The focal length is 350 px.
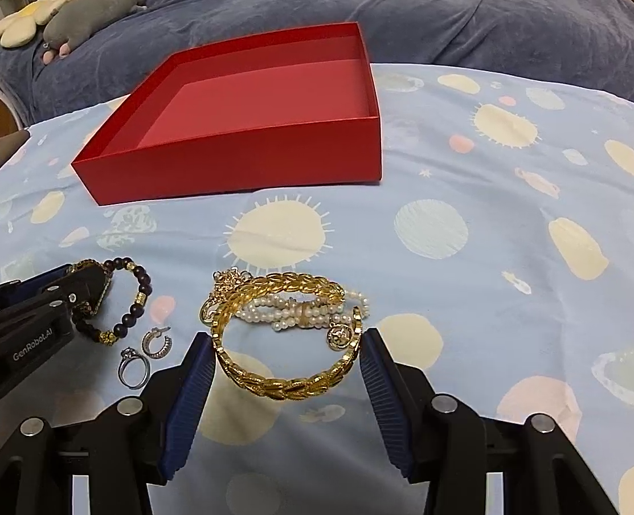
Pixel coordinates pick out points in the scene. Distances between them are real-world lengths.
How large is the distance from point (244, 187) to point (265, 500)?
0.196m

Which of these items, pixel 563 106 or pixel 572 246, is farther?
pixel 563 106

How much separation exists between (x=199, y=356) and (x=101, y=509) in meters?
0.058

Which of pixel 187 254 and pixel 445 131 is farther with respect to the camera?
pixel 445 131

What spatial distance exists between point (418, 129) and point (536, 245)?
137mm

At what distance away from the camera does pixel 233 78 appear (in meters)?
0.382

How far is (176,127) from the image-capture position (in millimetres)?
325

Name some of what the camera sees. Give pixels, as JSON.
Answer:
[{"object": "small hoop earring", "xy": [159, 341]}, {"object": "silver ring", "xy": [131, 367]}, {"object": "gold leaf bangle", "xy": [285, 332]}]

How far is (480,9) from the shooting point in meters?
0.594

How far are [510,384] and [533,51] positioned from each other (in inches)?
32.07

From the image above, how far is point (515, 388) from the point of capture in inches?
5.48

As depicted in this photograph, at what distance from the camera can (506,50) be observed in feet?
2.017

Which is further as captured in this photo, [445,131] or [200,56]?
[200,56]

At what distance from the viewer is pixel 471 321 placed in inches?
6.51

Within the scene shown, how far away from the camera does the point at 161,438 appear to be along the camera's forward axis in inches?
2.49

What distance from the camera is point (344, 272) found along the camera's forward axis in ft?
0.633

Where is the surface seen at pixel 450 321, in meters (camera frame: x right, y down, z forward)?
(0.068, 0.032, 0.167)

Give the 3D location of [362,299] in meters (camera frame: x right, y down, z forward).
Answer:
(0.023, 0.021, 0.174)
